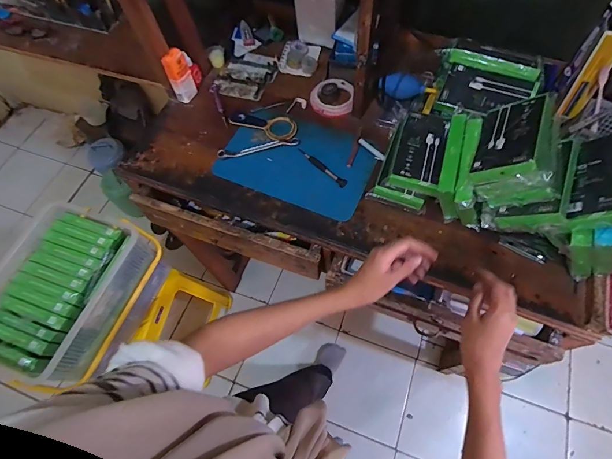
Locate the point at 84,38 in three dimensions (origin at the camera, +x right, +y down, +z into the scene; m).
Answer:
(-0.528, -0.457, 0.845)

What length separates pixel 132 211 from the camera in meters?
1.40

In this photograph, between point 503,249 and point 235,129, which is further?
point 235,129

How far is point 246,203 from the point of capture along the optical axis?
633mm

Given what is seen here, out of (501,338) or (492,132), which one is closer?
(501,338)

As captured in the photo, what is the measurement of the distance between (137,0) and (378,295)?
0.65m

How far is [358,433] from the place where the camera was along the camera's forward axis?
1.11m

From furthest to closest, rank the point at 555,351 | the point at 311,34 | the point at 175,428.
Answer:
the point at 311,34
the point at 555,351
the point at 175,428

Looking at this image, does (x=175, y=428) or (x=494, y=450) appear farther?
(x=494, y=450)

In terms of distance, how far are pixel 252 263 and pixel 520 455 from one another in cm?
113.4

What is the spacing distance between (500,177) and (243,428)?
0.46m

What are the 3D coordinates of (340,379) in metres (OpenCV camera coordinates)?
(0.118, 0.509, 1.162)

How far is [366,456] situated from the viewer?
108.5cm

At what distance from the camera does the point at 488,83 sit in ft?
2.00

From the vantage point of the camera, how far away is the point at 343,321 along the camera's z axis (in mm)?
1265

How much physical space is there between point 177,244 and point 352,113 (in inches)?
39.16

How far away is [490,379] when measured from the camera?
0.39 meters

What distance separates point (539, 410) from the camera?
3.749 ft

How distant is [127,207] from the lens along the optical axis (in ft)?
4.53

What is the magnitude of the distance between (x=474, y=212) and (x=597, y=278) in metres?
0.21

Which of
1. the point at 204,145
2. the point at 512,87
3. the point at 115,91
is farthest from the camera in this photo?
the point at 115,91

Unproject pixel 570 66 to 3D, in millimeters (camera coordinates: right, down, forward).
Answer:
(528, -325, 659)

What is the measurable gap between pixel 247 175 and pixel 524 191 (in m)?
0.47
